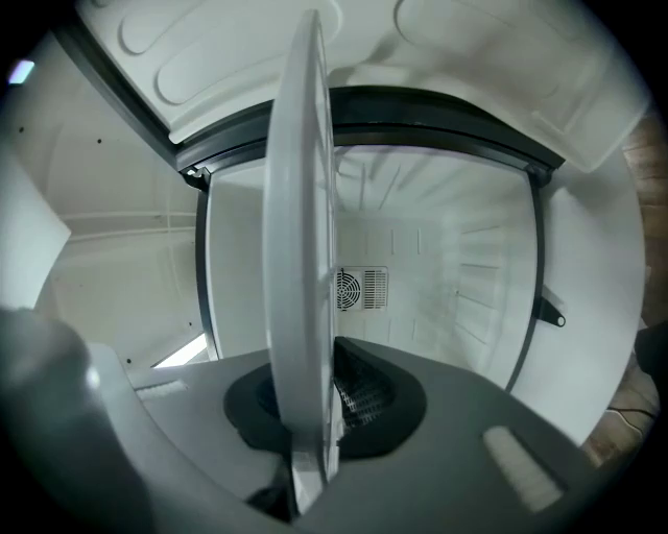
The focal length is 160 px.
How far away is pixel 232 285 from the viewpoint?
197 millimetres

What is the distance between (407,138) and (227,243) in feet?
0.783

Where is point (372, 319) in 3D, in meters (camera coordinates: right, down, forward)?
(0.097, 0.135, 0.360)

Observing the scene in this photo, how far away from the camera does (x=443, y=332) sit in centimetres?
33.1

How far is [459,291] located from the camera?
0.299m

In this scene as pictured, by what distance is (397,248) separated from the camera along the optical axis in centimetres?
33.9

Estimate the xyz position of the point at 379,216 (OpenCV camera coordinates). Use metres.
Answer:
(0.107, -0.105, 0.335)

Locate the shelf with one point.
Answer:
[297,262]

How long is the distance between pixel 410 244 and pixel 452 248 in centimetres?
9.9

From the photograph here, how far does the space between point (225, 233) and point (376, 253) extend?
29.1 centimetres

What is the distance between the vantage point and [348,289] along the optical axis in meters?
0.357

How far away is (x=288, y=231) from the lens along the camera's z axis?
0.047 metres

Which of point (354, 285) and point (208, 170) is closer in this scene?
point (208, 170)

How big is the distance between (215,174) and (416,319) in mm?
469

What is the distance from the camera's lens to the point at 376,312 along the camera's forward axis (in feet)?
1.176

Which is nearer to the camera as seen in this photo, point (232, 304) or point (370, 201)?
point (232, 304)

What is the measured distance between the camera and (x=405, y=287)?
344mm

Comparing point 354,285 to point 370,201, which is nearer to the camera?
point 370,201
